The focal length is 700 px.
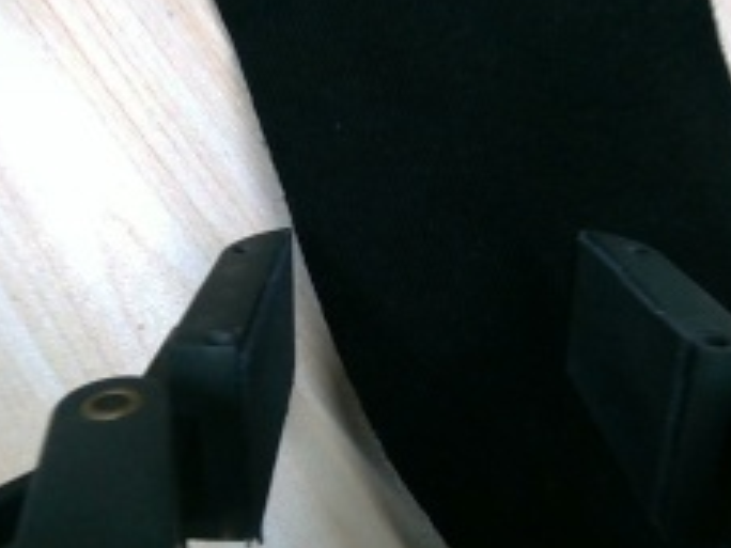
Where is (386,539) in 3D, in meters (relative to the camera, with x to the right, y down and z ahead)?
(0.004, 0.045, 0.121)

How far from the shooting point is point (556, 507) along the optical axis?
0.12 metres

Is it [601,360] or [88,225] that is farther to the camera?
[88,225]

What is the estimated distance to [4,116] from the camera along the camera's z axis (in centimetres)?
12.6

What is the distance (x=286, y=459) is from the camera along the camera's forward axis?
122mm

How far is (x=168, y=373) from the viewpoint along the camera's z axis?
0.07 metres

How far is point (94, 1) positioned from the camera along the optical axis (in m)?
0.13

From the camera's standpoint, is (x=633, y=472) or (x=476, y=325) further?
(x=476, y=325)

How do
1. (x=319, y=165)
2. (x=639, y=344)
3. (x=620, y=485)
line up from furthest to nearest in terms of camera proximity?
(x=319, y=165) > (x=620, y=485) > (x=639, y=344)

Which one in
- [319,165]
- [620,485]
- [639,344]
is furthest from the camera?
[319,165]

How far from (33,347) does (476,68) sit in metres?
0.09

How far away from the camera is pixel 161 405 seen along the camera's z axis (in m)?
0.07

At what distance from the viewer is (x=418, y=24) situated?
12.3cm

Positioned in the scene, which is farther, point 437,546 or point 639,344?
point 437,546

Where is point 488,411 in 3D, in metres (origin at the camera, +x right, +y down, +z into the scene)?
(0.021, 0.023, 0.120)

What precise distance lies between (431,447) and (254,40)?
7.8 cm

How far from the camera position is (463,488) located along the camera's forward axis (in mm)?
120

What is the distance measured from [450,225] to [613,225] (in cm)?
2.8

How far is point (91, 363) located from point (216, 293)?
0.181ft

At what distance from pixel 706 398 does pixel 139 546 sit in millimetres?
53

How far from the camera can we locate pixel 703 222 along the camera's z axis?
0.393ft

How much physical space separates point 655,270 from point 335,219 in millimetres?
56

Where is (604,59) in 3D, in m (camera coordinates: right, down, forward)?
(0.042, -0.038, 0.121)
